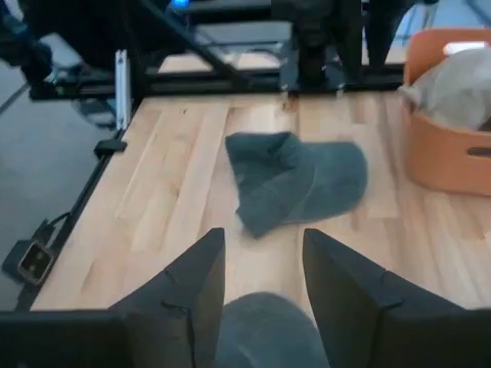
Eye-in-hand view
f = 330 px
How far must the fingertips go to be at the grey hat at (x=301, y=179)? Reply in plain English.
Straight-line range from the fingertips to the grey hat at (x=301, y=179): 13.7 inches.
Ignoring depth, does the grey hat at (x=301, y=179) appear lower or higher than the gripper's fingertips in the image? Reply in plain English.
In the image, the grey hat at (x=301, y=179) appears higher than the gripper's fingertips.
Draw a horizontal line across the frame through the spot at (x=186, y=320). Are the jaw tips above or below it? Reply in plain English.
The jaw tips appear above the spot at (x=186, y=320) in the frame.
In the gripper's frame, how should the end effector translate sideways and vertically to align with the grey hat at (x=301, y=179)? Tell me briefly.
You'd move 3.0 inches to the right and 3.6 inches down.
